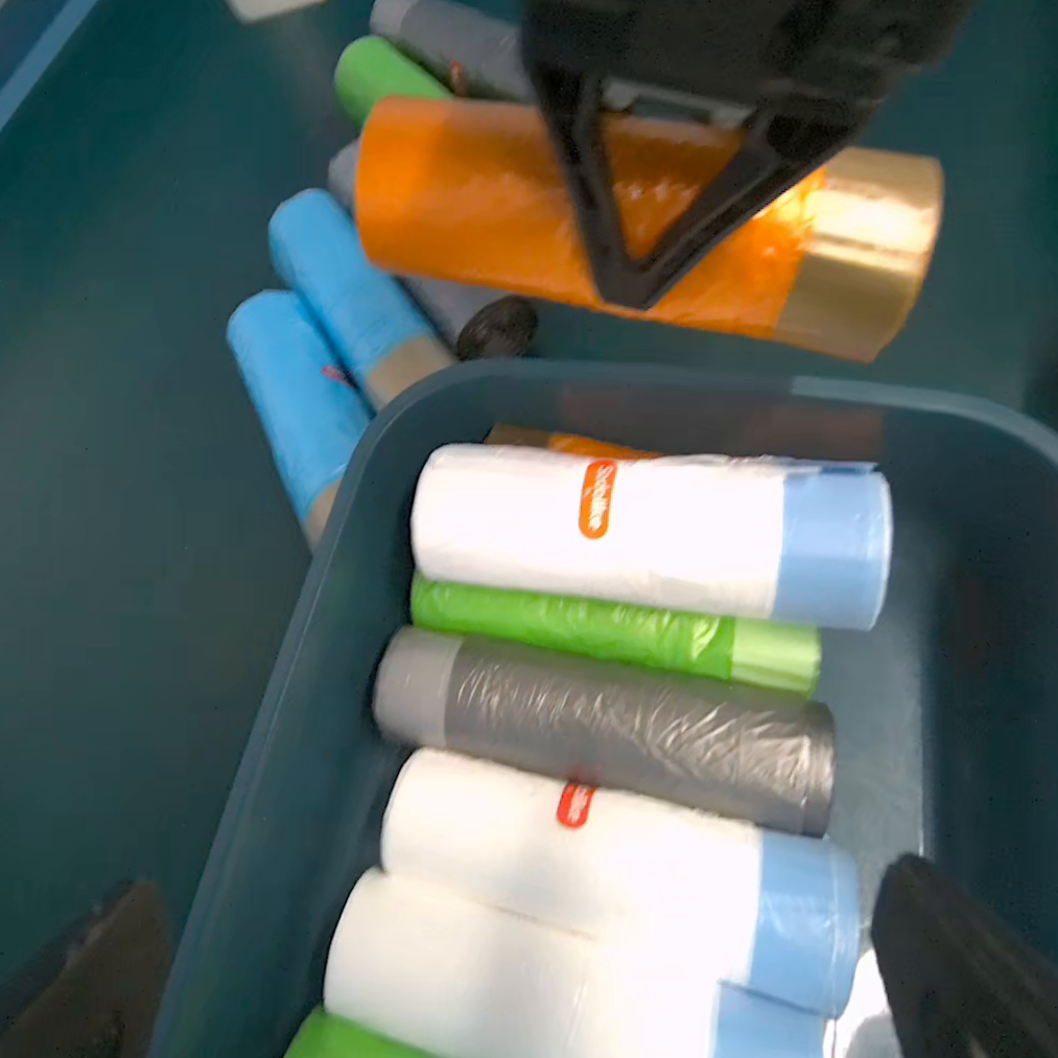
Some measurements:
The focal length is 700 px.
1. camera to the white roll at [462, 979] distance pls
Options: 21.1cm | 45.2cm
21.1cm
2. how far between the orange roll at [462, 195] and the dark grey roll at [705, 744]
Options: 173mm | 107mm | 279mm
173mm
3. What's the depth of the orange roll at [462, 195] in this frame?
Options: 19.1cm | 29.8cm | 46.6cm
19.1cm
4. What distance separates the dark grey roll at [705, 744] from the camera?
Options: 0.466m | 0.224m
0.224m
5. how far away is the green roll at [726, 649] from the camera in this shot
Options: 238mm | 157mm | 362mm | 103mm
238mm
